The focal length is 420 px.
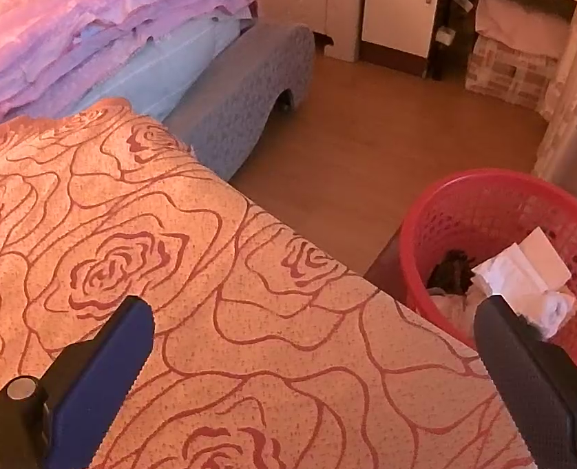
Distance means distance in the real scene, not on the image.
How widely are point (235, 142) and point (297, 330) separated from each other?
0.92 metres

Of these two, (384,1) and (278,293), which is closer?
(278,293)

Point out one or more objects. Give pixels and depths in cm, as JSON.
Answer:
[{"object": "rose-patterned bedspread", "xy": [37, 254], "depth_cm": 24.6}]

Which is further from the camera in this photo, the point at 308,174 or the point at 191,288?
the point at 308,174

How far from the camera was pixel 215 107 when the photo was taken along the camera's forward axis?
3.102 ft

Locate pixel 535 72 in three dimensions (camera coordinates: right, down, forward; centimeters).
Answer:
(91.0, -57.8, 129.0)

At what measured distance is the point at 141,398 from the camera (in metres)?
0.19

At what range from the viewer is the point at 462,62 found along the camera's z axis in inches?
59.21

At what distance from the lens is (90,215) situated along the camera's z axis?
269 mm

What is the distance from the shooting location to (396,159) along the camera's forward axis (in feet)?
3.98

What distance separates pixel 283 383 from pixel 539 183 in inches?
12.04

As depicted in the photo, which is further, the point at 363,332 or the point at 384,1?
the point at 384,1

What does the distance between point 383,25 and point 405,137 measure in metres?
0.52

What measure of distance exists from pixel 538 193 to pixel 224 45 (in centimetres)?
94.6

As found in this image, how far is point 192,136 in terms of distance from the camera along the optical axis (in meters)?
0.91

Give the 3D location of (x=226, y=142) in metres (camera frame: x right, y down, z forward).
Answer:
(-0.159, -0.229, 1.048)

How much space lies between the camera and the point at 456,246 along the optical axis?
414mm

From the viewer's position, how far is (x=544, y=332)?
1.014ft
